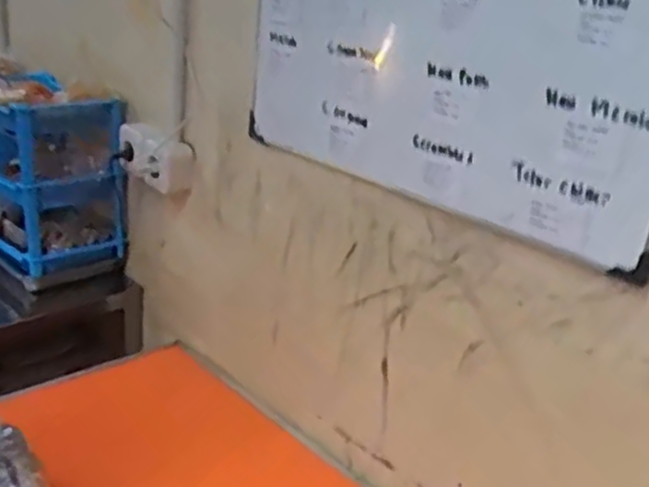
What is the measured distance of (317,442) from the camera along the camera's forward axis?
40.77 inches

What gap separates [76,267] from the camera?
1355 mm

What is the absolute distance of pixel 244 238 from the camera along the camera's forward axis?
1.172 metres

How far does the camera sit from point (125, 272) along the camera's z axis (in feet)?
4.843

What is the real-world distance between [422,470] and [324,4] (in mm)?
604

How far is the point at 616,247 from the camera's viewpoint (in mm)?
686

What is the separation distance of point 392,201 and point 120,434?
463mm

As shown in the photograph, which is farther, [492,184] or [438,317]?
[438,317]

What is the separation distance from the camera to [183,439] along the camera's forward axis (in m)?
0.947

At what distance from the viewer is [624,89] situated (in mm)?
654

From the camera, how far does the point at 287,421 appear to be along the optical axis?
1067 mm

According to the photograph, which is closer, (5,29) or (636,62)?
(636,62)

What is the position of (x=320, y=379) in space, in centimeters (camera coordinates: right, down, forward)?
(-0.6, 19.3, 103.4)

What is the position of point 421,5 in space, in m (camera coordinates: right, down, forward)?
(0.105, -0.256, 0.793)

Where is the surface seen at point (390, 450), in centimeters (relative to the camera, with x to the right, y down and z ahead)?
(8.8, 27.7, 98.1)

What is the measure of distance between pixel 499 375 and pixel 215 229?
0.574 meters

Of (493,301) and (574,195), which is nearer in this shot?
(574,195)

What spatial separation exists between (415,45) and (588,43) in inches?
7.93

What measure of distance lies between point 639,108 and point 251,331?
70.7 centimetres

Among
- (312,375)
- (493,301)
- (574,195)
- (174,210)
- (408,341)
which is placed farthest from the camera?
(174,210)

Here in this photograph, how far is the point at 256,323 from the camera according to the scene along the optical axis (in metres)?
1.145

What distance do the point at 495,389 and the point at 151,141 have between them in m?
0.680

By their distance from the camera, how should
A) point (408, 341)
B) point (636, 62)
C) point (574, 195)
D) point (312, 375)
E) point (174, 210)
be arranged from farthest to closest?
1. point (174, 210)
2. point (312, 375)
3. point (408, 341)
4. point (574, 195)
5. point (636, 62)
